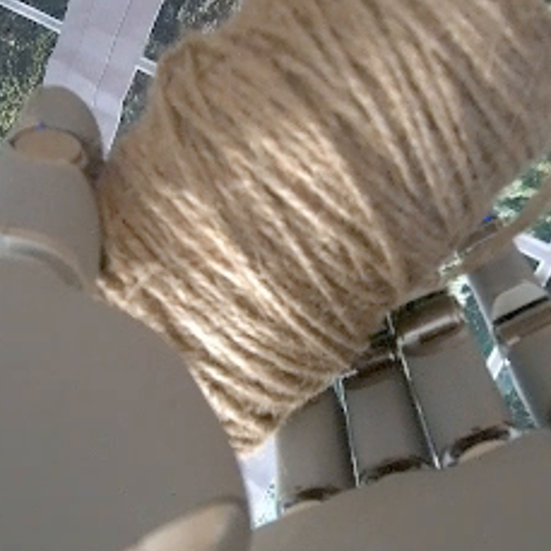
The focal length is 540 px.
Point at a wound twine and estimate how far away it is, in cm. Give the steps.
Location: (345, 121)
Edge pixels: (194, 37), (447, 259)
Size in the image = sqrt((447 - 194)**2 + (259 - 37)**2) = 337 px
True size ~ 5.8 cm
Depth = focal length * true size / size in the image = 540 * 5.8 / 337 = 9.3 cm
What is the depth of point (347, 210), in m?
0.089
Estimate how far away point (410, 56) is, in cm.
8.4
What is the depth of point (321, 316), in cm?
9.7
